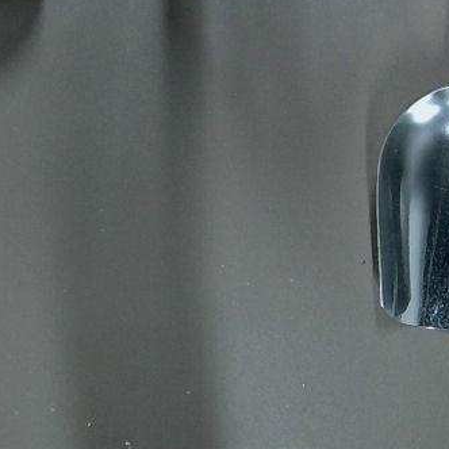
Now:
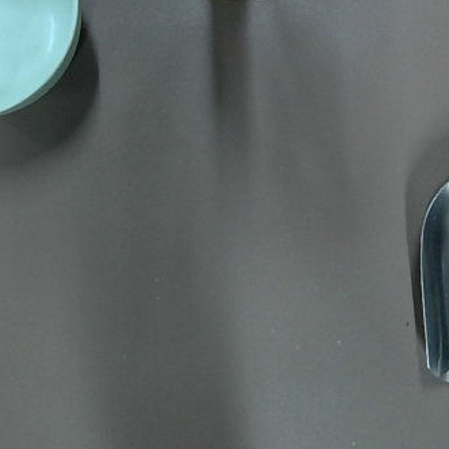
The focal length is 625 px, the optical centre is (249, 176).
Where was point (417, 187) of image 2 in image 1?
[380, 118]
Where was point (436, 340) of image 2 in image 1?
[391, 280]
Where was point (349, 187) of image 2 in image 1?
[308, 117]
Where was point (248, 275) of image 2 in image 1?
[197, 207]
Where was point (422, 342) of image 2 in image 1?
[377, 282]
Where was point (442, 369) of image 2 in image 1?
[397, 311]
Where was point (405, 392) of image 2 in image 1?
[358, 334]
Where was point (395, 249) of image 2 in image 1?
[354, 184]
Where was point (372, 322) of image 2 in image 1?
[327, 260]
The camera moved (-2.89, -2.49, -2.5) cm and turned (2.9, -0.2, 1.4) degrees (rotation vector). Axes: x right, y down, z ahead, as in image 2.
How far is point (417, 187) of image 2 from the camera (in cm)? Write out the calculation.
Match in image 1: (380, 118)
Lens distortion: small
With the camera's turn undone = (380, 118) rotated by (-2.9, 0.2, -1.4) degrees = (381, 147)
Shift in y = 147 - 187 = -40 px
Pixels from centre = 147 - 176 = -29 px
Depth = (focal length * move down - pixels from centre * move ahead) / shift = (625 * (-2.49) - (-29) * (-2.5)) / (-40) = (-1556.25 - 72.5) / (-40) = -1628.75 / (-40) = 40.7 cm
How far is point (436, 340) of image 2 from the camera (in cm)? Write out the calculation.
Match in image 1: (391, 280)
Lens distortion: small
With the camera's turn undone = (391, 280) rotated by (-2.9, 0.2, -1.4) degrees = (398, 309)
Shift in x = 398 - 436 = -38 px
Pixels from centre = 398 - 249 = 149 px
Depth = (focal length * move right - pixels from centre * move ahead) / shift = (625 * (-2.89) - 149 * (-2.5)) / (-38) = (-1806.25 - (-372.5)) / (-38) = -1433.75 / (-38) = 37.7 cm
